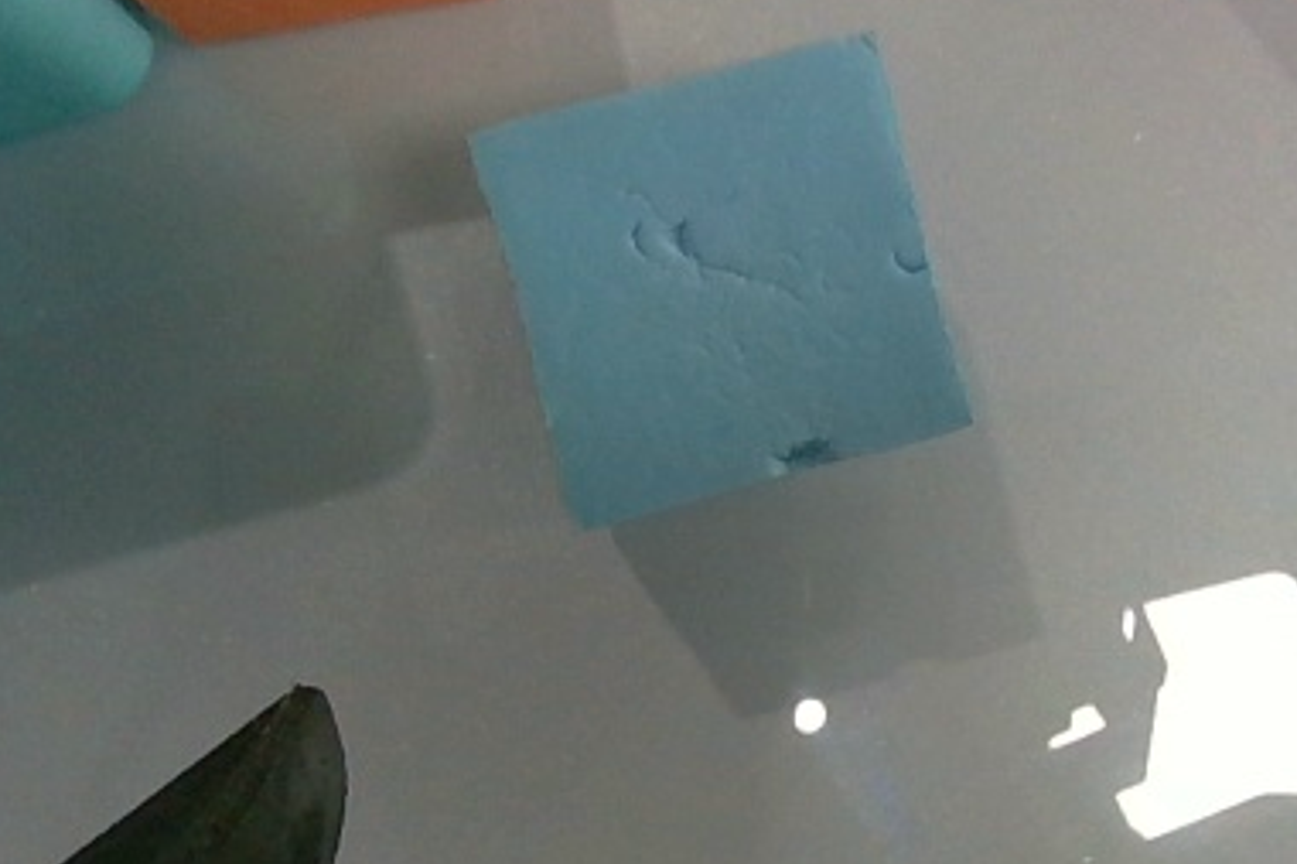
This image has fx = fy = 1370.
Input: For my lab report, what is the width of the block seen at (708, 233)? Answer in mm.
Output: 55
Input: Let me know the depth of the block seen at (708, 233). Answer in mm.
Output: 189
